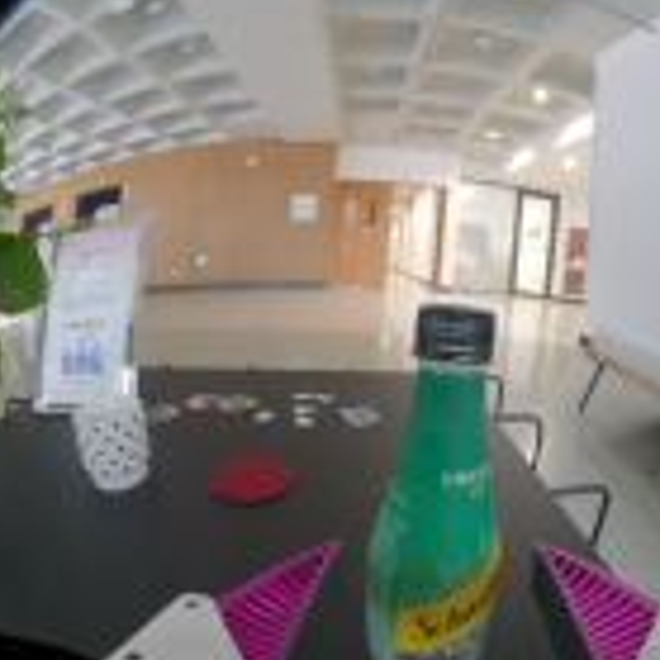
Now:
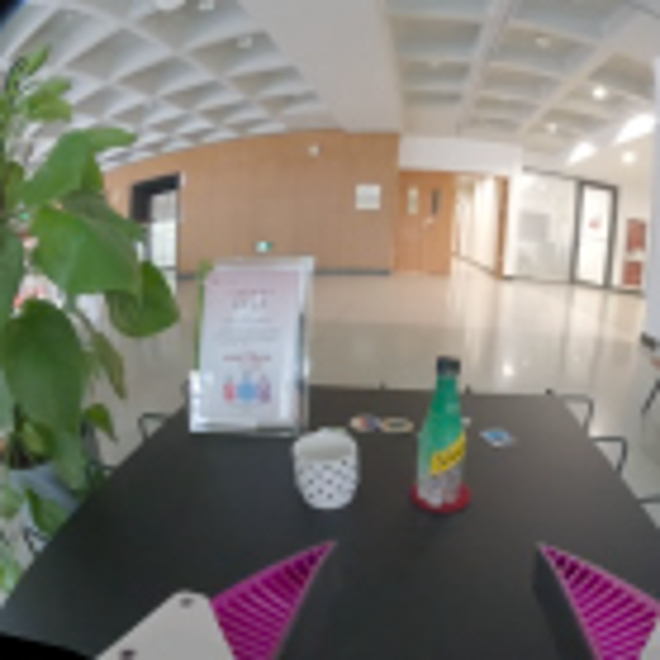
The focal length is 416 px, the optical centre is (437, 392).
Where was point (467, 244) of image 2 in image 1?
[405, 258]
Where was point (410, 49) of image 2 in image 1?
[349, 53]
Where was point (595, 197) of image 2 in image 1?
[536, 206]
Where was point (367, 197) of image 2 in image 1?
[304, 208]
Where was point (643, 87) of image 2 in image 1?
[585, 87]
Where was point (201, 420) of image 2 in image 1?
[45, 399]
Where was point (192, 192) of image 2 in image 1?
[134, 204]
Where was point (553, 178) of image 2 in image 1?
[492, 187]
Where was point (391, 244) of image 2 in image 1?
[327, 256]
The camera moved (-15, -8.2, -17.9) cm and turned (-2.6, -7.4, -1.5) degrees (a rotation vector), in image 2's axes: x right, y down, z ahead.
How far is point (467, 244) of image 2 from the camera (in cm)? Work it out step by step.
In image 1: (405, 258)
Lens distortion: too large to triangulate
Depth by eye ≈ 685.9 cm
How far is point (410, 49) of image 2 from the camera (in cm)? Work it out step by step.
In image 1: (349, 53)
Lens distortion: too large to triangulate
Depth by eye ≈ 342.1 cm
